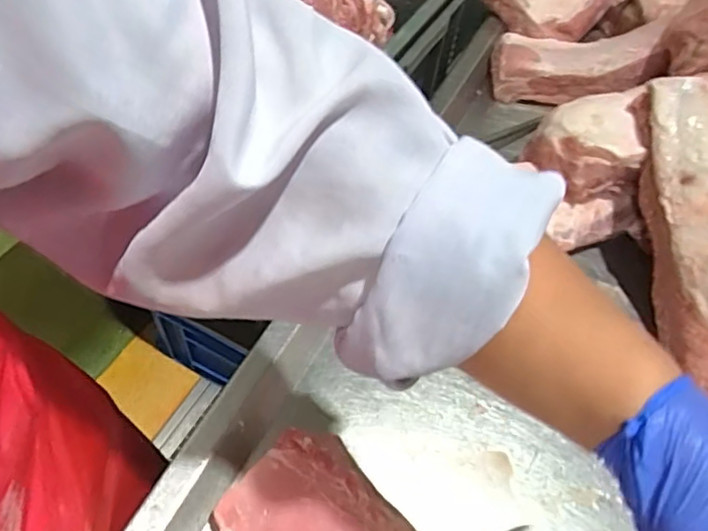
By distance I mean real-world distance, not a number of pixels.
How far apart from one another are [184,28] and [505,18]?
2.816ft

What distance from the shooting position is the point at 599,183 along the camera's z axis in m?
0.675

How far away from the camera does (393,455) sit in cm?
55.7

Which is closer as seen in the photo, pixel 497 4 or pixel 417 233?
pixel 417 233

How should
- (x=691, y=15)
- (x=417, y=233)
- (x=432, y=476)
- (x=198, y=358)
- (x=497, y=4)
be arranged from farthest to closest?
1. (x=198, y=358)
2. (x=497, y=4)
3. (x=691, y=15)
4. (x=432, y=476)
5. (x=417, y=233)

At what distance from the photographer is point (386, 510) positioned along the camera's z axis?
1.509ft

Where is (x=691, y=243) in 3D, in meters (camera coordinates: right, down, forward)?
(0.344, -0.022, 0.611)

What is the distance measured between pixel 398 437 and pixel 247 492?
155 millimetres

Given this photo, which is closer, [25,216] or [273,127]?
[273,127]

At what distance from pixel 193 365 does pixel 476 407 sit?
999mm

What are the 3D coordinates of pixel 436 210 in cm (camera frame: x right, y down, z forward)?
(3.4, -2.2, 24.3)

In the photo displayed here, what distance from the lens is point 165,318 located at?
132.2 cm

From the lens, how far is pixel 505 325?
0.785 ft

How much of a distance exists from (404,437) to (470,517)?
0.089 metres

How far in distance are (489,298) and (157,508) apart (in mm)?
374

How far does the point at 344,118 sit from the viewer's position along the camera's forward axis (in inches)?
10.12

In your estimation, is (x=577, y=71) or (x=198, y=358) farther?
(x=198, y=358)

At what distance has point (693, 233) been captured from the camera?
0.611 m

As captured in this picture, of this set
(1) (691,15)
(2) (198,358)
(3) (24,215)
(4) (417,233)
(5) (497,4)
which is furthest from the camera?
(2) (198,358)

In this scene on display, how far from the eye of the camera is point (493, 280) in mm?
234

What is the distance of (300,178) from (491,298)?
0.098 meters

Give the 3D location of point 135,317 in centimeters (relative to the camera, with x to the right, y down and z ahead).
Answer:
(-54.7, 13.1, 151.9)

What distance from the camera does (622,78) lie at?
879 millimetres
